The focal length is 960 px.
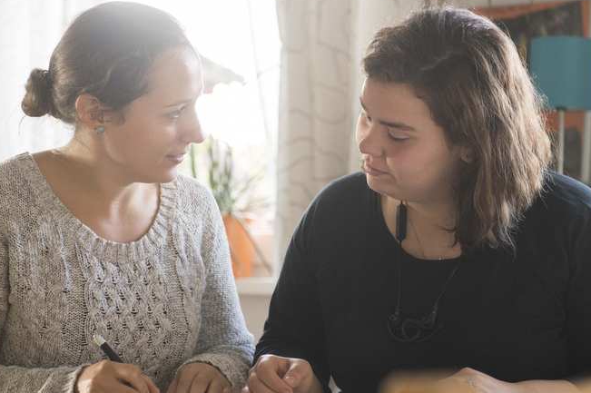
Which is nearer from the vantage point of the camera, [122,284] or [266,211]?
[122,284]

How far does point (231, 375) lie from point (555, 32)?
6.80 feet

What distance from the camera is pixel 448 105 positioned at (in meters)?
1.45

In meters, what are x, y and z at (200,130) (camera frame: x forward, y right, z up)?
(1.67, -0.16, 0.11)

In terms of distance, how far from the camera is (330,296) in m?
1.58

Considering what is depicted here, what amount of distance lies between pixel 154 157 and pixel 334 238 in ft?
1.09

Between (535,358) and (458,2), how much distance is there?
2039 millimetres

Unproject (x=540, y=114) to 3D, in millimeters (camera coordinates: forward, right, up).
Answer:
(1626, 412, 137)

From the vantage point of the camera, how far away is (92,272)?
1592mm

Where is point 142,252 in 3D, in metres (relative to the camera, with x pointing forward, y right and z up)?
(1.65, -0.26, -0.10)

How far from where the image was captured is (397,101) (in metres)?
1.45

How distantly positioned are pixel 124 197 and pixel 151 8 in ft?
1.09

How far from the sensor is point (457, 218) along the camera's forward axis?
1.54 meters

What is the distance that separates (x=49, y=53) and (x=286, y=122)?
98cm

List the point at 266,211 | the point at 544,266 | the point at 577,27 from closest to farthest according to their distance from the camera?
the point at 544,266 < the point at 577,27 < the point at 266,211

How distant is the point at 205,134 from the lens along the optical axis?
1.70 meters

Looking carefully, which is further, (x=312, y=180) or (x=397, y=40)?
(x=312, y=180)

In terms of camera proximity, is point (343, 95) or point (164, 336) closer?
point (164, 336)

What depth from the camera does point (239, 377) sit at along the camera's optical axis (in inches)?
60.2

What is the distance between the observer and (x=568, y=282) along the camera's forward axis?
145 centimetres

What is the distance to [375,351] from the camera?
4.93 feet

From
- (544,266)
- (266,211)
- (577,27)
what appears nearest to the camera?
(544,266)

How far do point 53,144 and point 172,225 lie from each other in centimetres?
205
